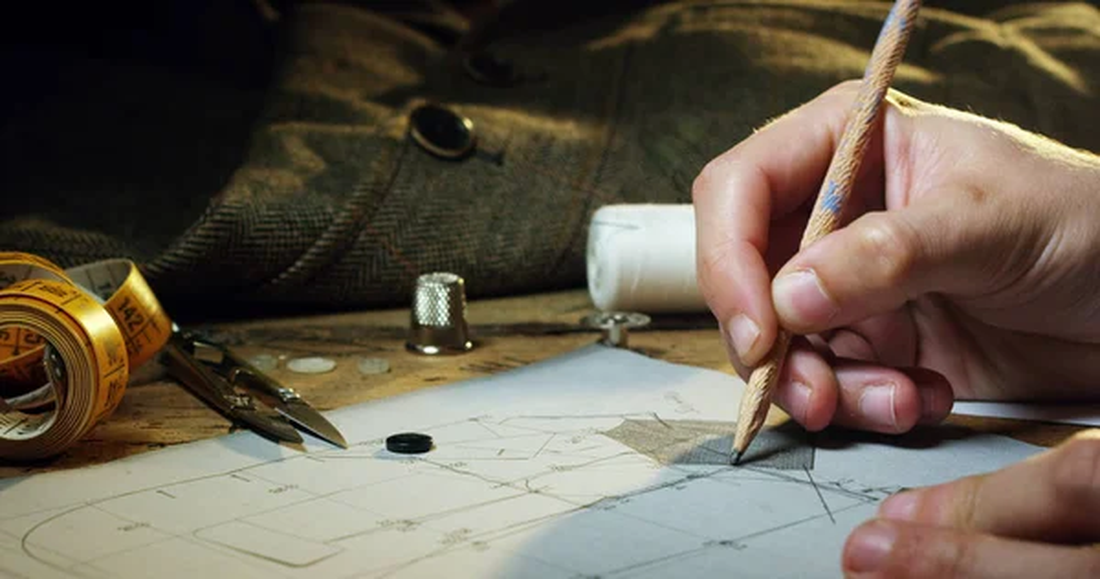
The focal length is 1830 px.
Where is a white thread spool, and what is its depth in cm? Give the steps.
Position in the image: (644, 259)
Edges: (594, 213), (706, 310)
Size in the image = √((706 − 594)² + (310 − 213)²) = 148 px
Physical size ≈ 4.7 cm
Distance = focal length × physical size ÷ size in the image = 1830 × 4.7 ÷ 148 = 58.1 cm
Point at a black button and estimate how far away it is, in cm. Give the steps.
Position in the image: (442, 131)
Edges: (411, 116), (472, 147)
Size in the image = √((472 − 411)² + (147 − 116)²) = 68 px
Physical size ≈ 2.4 cm
Distance = focal length × physical size ÷ size in the image = 1830 × 2.4 ÷ 68 = 64.6 cm
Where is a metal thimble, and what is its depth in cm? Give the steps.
Position in the image: (439, 316)
Edges: (437, 352), (440, 272)
Size in the image = √((440 − 437)² + (352 − 272)²) = 80 px
Physical size ≈ 2.4 cm
Distance = focal length × physical size ÷ size in the image = 1830 × 2.4 ÷ 80 = 54.9 cm
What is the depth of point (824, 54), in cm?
69.4
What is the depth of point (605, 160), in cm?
66.7
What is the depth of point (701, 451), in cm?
45.1
